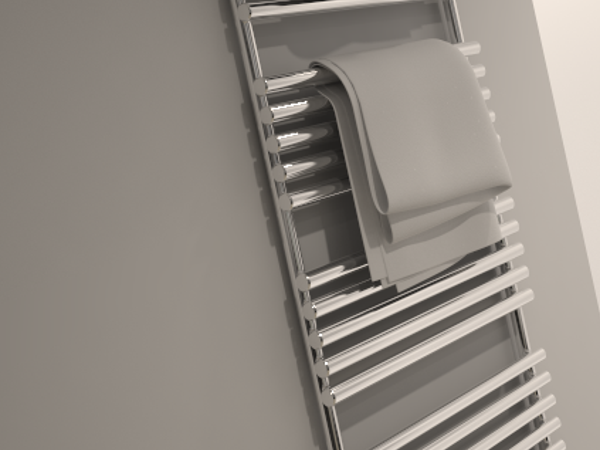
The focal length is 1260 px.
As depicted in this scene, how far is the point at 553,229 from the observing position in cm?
200

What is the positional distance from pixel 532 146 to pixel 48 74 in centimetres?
92

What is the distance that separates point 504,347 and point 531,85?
43cm

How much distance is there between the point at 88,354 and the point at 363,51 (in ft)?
1.80

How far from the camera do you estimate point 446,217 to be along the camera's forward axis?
1633mm

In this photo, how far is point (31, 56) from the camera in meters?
1.29

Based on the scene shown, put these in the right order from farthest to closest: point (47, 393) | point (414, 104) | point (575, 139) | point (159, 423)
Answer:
point (575, 139) > point (414, 104) > point (159, 423) > point (47, 393)

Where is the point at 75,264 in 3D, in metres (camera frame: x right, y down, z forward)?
(-0.22, 0.04, 1.31)

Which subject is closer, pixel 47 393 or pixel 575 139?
pixel 47 393

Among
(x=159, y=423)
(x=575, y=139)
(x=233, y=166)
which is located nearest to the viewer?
(x=159, y=423)

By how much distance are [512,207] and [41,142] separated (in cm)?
79

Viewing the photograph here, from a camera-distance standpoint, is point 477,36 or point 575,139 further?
point 575,139

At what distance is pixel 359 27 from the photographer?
1686 mm

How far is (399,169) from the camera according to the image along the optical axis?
1551 mm

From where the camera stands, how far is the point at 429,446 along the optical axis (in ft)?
5.37

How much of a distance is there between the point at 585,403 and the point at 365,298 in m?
0.56

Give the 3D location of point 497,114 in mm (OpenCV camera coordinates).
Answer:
(303, -169, 1916)

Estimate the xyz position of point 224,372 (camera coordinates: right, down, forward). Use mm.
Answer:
(-81, 162, 1444)

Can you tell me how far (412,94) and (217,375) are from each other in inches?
17.4

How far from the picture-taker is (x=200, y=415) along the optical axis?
4.63 ft

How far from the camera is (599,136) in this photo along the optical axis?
3443mm

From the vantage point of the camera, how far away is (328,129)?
1.55m

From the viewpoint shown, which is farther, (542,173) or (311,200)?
(542,173)
